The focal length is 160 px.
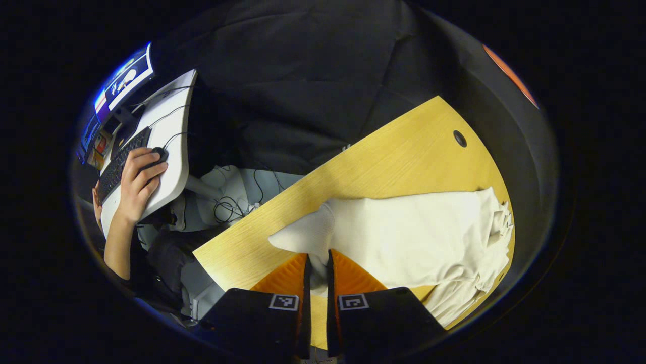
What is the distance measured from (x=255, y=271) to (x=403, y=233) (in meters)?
0.22

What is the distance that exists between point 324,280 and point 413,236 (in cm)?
17.4

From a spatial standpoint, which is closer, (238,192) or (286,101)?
(286,101)

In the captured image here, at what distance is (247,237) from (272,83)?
0.65m

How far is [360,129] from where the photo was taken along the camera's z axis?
85.7 centimetres

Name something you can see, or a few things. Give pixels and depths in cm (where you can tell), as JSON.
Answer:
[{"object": "desk", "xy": [171, 146]}, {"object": "wooden table", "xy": [393, 152], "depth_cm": 25.9}]

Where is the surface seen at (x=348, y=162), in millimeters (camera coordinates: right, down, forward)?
(43, -42, 244)

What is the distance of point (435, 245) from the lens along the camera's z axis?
0.20 m

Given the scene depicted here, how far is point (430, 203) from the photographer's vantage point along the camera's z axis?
226mm

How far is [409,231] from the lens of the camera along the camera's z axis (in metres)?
0.21

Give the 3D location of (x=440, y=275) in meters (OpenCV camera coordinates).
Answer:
(0.205, 0.175, 0.178)

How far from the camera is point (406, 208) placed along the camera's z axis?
0.726 ft

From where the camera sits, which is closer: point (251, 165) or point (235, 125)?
point (235, 125)

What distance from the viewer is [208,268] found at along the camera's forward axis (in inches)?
6.46

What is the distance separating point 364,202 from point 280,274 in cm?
15.9

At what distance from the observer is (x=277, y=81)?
505 mm

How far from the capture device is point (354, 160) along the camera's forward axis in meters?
0.25

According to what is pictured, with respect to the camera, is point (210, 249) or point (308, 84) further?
point (308, 84)
